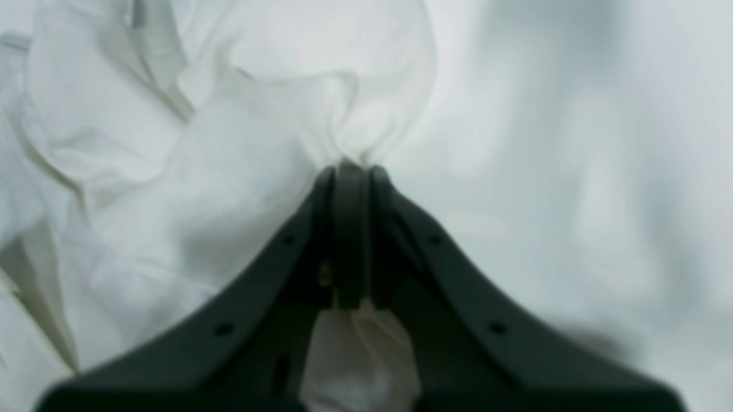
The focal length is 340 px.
<question>In three-dimensional space, how far apart are the surface at (454, 287) and the surface at (117, 377)? No need to be exact. Say it as you would aloud.</question>
<answer>Fifty-eight millimetres.</answer>
<question>So is the surface at (236, 409) further from the camera than 70 millimetres, would you say? True or false?</question>
<answer>False.</answer>
<question>For the log: distance between the surface at (252, 333) and the surface at (236, 409)? No need to be exact. Say it as you would aloud.</question>
<answer>Nineteen millimetres.</answer>
<question>i need the depth for the surface at (252, 333)
No need to be exact. Say it as you would aloud.</question>
<answer>Fifty-seven millimetres.</answer>
<question>Estimate the distance between the camera and the surface at (126, 374). No need to be exact. Say it as you would aloud.</question>
<answer>Forty-eight millimetres.</answer>
<question>Find the distance between the surface at (250, 282) and the camera. No need to be exact. Say it as you would aloud.</question>
<answer>Seventy millimetres.</answer>
<question>For this image, is the camera closer to the surface at (274, 268) or not, when compared with the surface at (117, 377)? True or false?</question>
<answer>False.</answer>
